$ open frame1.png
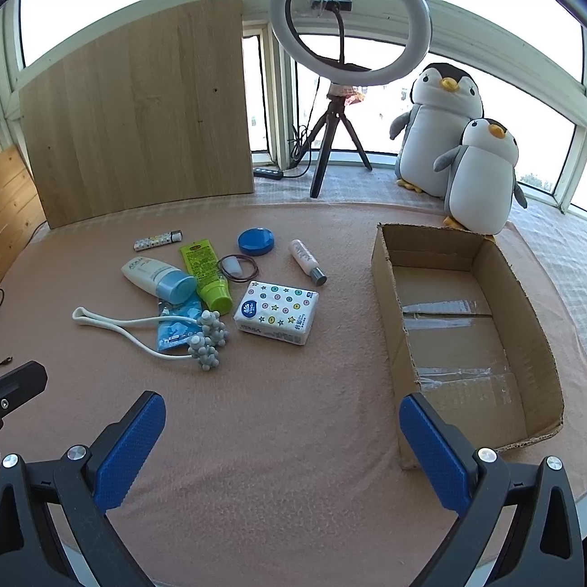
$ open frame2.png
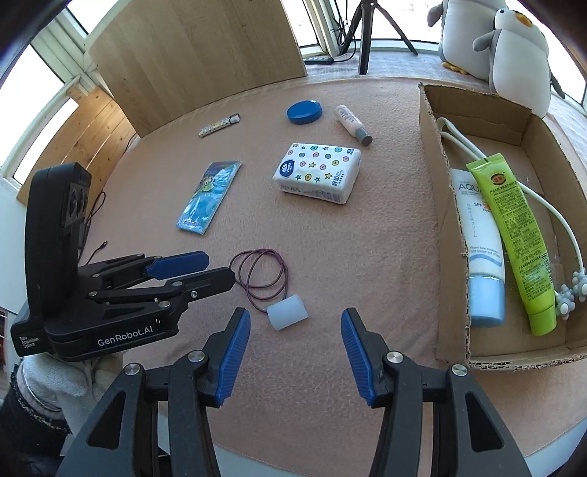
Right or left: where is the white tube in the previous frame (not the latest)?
left

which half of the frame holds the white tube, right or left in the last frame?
right

